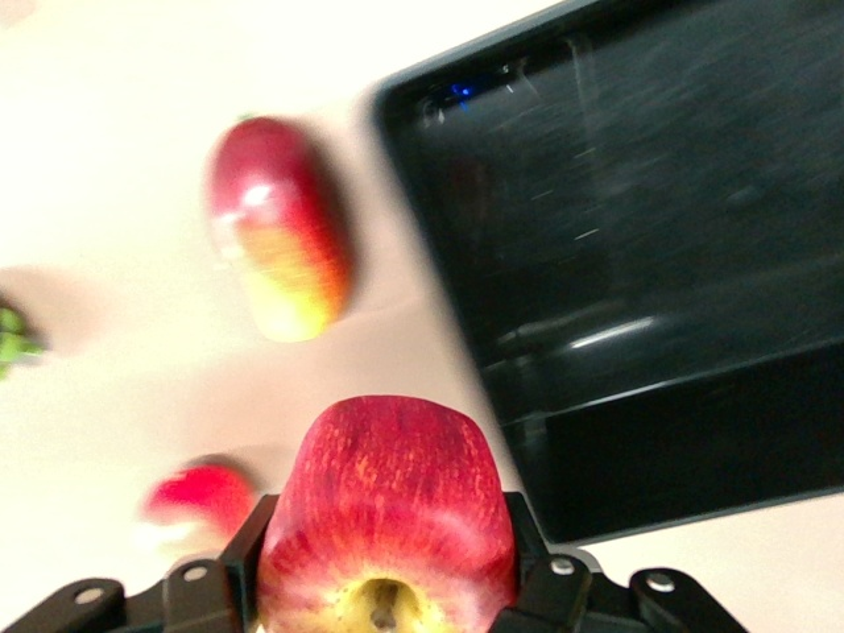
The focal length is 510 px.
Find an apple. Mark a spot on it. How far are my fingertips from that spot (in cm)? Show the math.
Where the fingertips would meet: pixel (394, 515), depth ≈ 16.4 cm
Apple: pixel (388, 540), depth ≈ 11.6 cm
Ahead = object depth − fingertip depth = 11.6 − 16.4 = -4.8 cm
Right of the fingertips ≈ 0.2 cm
Down from the fingertips ≈ -1.3 cm
Total distance = √(ahead² + right² + down²) = √((-4.8)² + 0.2² + (-1.3)²) = 5.0 cm
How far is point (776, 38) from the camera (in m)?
0.242
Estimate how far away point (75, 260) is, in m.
0.322
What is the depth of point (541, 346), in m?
0.325
